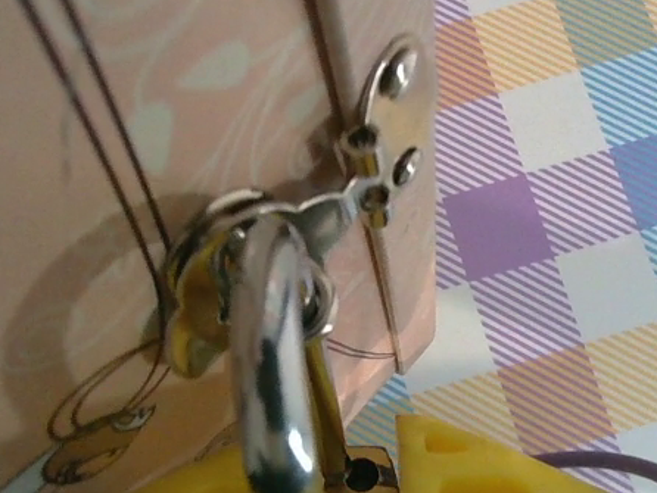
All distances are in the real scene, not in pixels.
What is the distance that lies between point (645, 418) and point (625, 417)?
0.063ft

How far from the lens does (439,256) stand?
0.571 metres

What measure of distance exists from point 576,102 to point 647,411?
31.1 centimetres

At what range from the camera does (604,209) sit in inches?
22.12

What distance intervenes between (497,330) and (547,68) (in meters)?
0.274

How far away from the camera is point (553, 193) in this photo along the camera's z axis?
1.865 feet

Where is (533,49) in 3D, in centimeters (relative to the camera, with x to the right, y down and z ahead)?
(21.4, -20.5, 58.7)

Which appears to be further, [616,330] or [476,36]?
[476,36]

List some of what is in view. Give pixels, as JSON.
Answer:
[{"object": "pink tin", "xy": [69, 65]}, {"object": "padlock", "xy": [274, 378]}]

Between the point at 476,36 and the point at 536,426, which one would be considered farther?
the point at 476,36

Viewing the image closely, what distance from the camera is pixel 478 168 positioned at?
0.579 meters

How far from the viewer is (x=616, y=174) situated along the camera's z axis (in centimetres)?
56.5

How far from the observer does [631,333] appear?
0.546m

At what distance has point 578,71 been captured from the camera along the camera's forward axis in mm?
580

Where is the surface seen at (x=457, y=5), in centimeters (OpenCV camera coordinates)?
(13.7, -25.6, 60.0)

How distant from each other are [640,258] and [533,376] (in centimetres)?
15.6

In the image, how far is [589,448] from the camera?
53.8 centimetres
